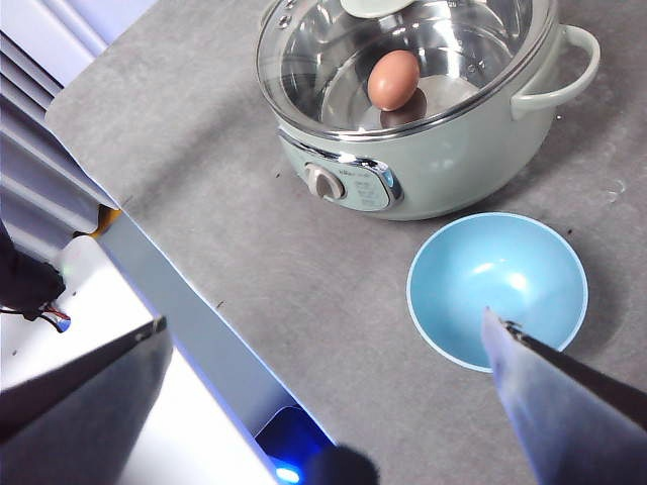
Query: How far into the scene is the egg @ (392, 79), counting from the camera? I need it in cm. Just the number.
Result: 40.2
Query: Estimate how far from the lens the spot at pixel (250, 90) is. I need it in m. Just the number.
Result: 0.597
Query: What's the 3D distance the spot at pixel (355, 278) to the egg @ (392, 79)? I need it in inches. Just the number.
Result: 7.2
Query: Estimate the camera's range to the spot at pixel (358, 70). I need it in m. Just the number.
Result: 0.455
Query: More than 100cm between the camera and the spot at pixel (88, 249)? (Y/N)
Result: N
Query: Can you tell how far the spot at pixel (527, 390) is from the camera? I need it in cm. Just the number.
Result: 11.1
